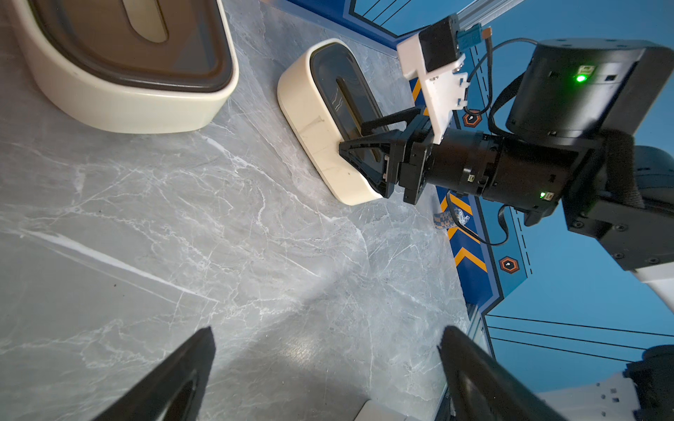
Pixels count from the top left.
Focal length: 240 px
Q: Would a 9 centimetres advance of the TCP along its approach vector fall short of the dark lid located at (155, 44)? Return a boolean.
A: True
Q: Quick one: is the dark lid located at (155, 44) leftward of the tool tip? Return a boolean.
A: True
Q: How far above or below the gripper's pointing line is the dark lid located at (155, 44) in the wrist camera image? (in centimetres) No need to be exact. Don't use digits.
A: Eleven centimetres up.
